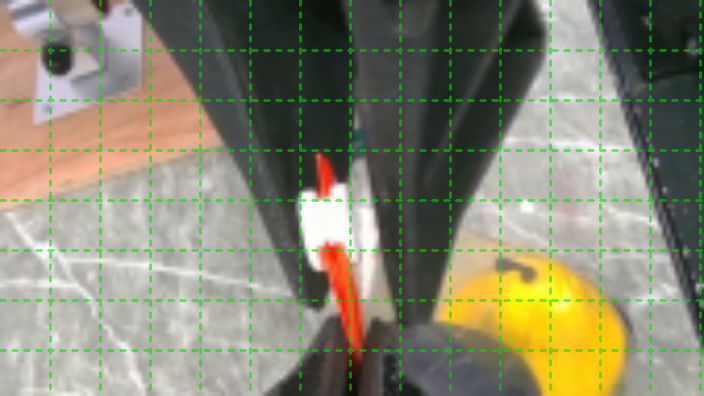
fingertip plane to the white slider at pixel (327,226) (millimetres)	19
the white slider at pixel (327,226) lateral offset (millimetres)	left: 9
